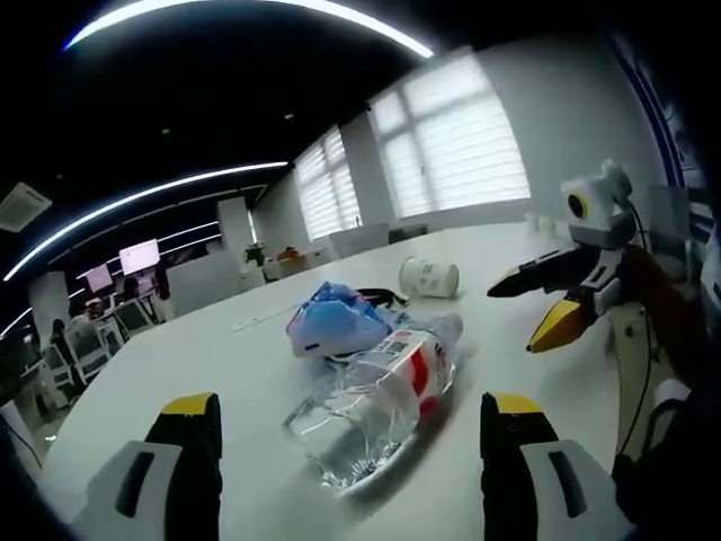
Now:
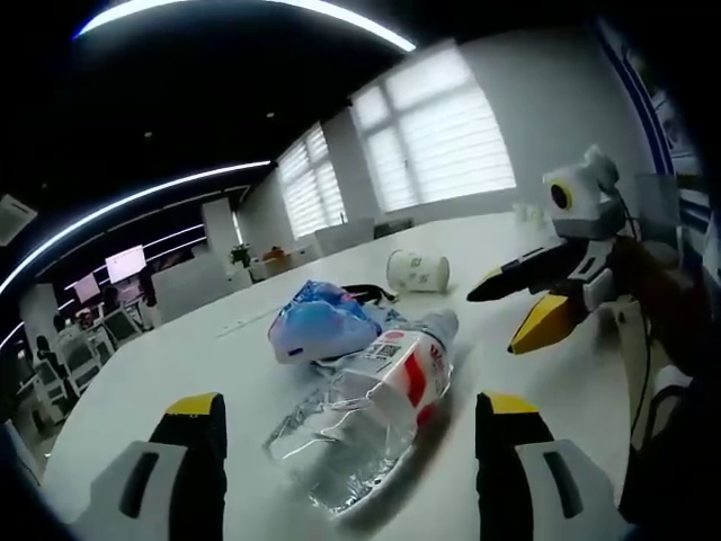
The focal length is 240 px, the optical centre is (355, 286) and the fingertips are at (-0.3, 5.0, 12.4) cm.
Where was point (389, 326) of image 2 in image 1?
[399, 326]
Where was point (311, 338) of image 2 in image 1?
[327, 335]
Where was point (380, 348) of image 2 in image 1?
[389, 344]
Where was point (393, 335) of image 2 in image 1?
[402, 334]
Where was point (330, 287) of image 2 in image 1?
[346, 290]
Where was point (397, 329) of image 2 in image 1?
[405, 329]
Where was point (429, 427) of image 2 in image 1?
[431, 418]
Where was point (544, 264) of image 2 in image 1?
[557, 268]
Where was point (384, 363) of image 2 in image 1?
[393, 357]
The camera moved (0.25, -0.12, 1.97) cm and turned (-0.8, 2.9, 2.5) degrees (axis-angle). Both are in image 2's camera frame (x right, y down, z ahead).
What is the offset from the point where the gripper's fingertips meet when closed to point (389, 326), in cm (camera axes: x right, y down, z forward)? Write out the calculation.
Match in image 1: (399, 326)
Lens distortion: small
With the camera's turn undone = (399, 326) rotated by (0.8, -2.9, -2.5) degrees = (388, 321)
Shift in y = 321 - 326 = -5 px, too small to triangulate
Estimated depth ≈ 27.8 cm
Right of the camera = (x - centre x) * depth / focal length = (389 - 355) * 27.8 / 240 = 3.9 cm
Down from the camera = (y - centre y) * depth / focal length = (326 - 286) * 27.8 / 240 = 4.6 cm
Offset = (right, down, depth) - fingertips = (3.9, 4.6, 27.8) - (-0.3, 5.0, 12.4) = (4.2, -0.4, 15.4) cm
Between the fingers? no
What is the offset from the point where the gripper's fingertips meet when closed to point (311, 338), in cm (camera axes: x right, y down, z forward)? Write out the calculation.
Match in image 1: (327, 335)
Lens distortion: small
With the camera's turn undone = (327, 335) rotated by (0.8, -2.9, -2.5) degrees = (317, 333)
Shift in x = 317 - 311 = 6 px, too small to triangulate
Estimated depth ≈ 21.2 cm
Right of the camera ≈ -4.0 cm
Down from the camera ≈ 4.7 cm
Offset = (right, down, depth) - fingertips = (-4.0, 4.7, 21.2) - (-0.3, 5.0, 12.4) = (-3.7, -0.3, 8.8) cm
Between the fingers? no
